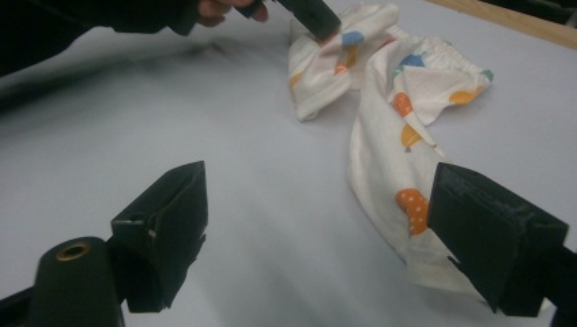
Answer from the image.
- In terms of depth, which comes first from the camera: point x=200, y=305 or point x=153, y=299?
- Should be point x=153, y=299.
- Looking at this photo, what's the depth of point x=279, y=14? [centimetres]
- Its depth is about 37.5 centimeters.
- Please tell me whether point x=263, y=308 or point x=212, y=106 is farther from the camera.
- Point x=212, y=106 is deeper.
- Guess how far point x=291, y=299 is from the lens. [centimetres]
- That's 16.0 centimeters.
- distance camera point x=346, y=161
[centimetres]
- Estimated at 21.8 centimeters.
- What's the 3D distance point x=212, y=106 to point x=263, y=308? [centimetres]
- 17.5 centimeters or so.
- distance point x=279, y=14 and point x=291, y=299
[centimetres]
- The distance is about 34.0 centimeters.
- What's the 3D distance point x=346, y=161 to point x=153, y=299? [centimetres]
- About 17.1 centimeters apart.
